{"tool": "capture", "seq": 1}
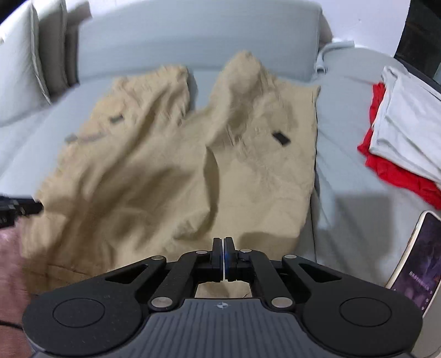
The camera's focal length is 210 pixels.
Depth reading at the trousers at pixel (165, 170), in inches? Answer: It's 9.7 inches away.
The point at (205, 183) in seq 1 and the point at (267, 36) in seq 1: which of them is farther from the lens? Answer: The point at (267, 36) in seq 1.
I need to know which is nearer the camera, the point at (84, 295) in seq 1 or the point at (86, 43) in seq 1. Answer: Pretty sure it's the point at (84, 295) in seq 1.
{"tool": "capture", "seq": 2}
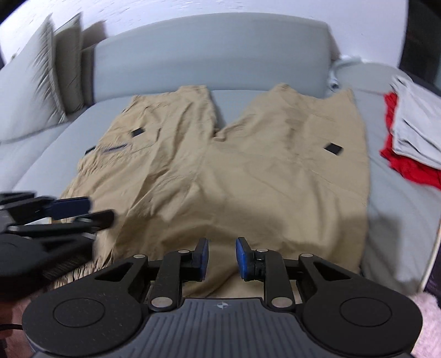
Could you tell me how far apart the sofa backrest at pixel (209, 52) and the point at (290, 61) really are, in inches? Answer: Around 9.3 inches.
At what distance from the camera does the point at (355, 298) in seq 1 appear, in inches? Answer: Approximately 1.9 inches.
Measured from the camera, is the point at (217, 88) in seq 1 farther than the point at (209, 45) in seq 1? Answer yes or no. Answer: no
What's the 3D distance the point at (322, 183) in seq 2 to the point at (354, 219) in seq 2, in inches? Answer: Approximately 2.7 inches.
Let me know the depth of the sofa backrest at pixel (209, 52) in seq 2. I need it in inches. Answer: 19.6 inches, roughly.
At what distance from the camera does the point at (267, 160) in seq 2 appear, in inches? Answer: Close to 11.3 inches.
